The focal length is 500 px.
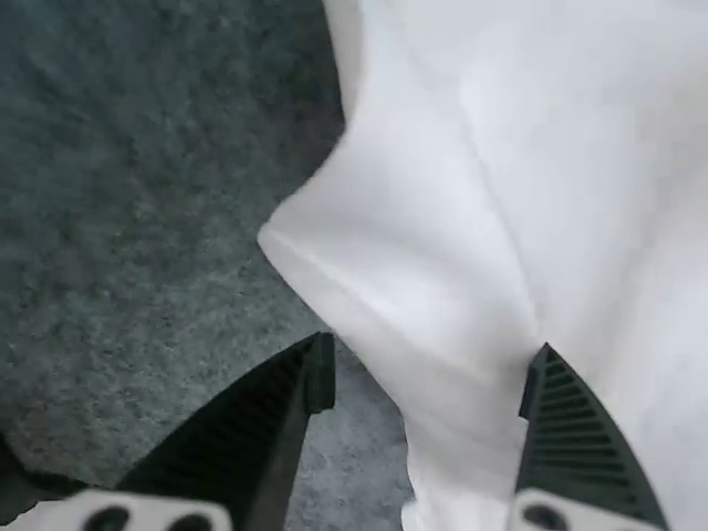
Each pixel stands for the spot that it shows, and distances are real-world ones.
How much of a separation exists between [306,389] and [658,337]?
0.090 m

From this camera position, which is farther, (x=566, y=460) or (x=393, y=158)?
(x=393, y=158)

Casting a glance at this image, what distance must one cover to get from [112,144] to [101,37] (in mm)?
22

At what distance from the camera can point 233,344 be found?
139mm

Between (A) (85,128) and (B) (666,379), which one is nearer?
(A) (85,128)

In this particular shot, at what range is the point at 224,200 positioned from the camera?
0.386 ft

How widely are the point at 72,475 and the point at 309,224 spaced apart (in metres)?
0.132

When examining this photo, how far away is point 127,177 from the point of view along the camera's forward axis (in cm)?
11.6

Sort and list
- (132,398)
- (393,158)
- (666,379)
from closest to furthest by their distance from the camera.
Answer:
(393,158), (666,379), (132,398)

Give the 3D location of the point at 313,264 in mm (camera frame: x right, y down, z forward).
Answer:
(-13, 0, 124)

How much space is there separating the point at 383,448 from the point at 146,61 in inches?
4.88

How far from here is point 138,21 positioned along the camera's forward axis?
10.0 cm

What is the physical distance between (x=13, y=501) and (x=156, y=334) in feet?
0.338

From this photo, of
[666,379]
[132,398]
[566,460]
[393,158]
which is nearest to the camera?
[566,460]

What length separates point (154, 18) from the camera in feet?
0.325

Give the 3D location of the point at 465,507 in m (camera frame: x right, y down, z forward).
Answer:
(0.033, 0.080, 0.166)

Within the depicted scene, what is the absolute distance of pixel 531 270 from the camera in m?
0.121

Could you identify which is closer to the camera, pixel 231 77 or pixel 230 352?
pixel 231 77

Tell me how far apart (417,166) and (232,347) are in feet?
0.237

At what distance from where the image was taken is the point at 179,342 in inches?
5.50

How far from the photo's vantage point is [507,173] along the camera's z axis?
0.113m

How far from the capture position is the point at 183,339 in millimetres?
139

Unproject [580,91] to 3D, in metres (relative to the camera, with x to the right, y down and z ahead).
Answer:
(0.044, -0.035, 0.102)
